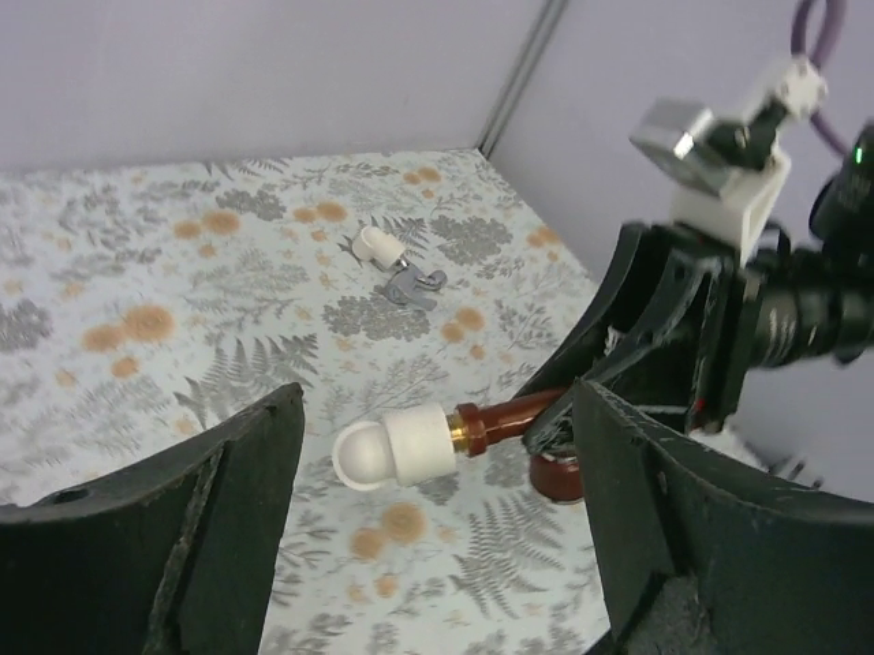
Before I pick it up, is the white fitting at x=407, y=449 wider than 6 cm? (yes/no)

no

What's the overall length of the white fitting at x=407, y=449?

It's about 5.8 cm long.

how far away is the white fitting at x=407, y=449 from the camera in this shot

Close to 24.9 cm.

